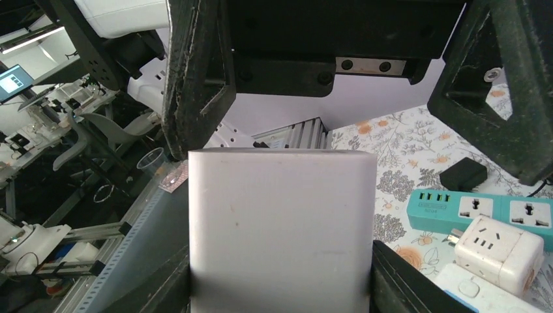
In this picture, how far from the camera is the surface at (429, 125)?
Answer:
Close to 53.1 centimeters.
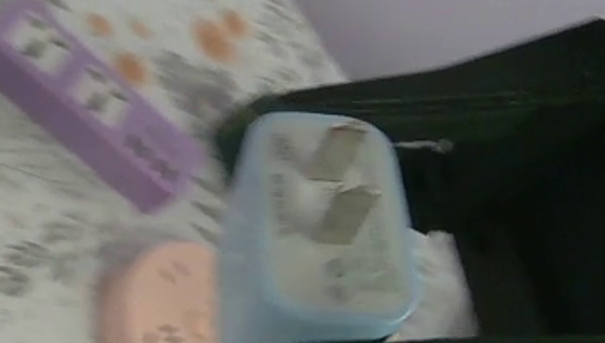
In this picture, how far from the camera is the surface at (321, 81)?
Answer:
Close to 70.3 centimeters.
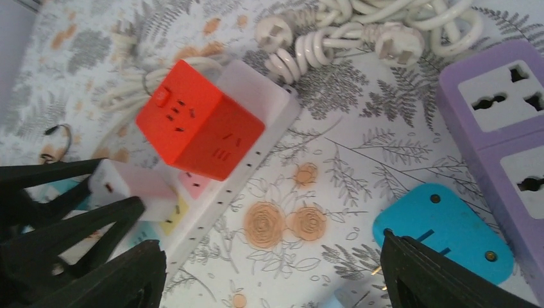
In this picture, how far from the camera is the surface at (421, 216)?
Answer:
Close to 17.0 centimeters.
